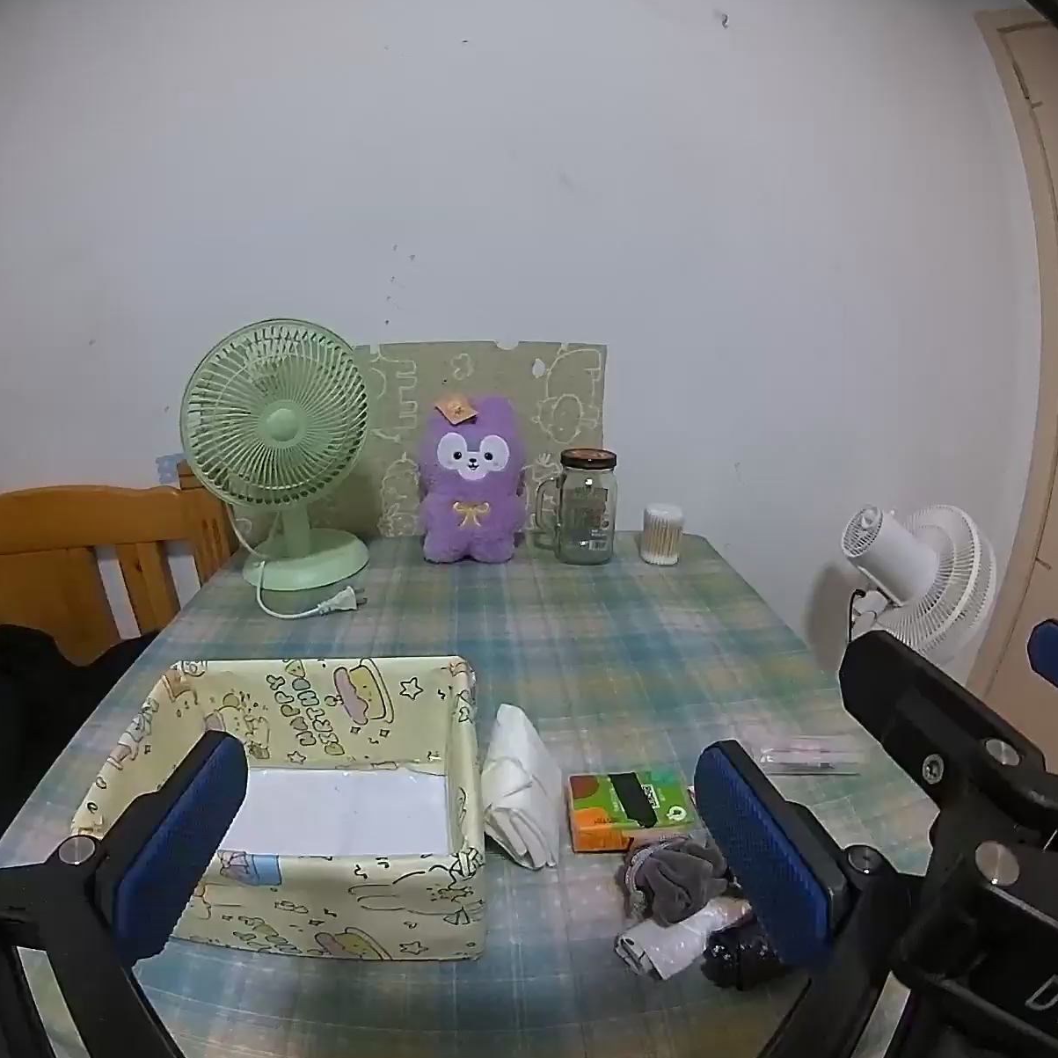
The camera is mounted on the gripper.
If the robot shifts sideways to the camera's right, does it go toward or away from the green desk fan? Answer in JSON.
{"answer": "away from"}

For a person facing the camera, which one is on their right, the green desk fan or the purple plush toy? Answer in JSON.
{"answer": "the green desk fan"}

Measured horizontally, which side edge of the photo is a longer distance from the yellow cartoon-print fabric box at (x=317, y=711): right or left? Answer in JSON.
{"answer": "right"}

